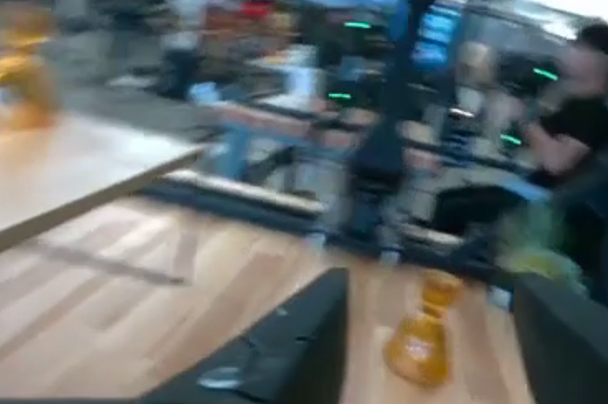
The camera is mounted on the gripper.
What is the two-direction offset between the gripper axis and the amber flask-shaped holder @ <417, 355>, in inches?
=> right: 1in, then down: 9in
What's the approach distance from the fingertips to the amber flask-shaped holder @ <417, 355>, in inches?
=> 13in
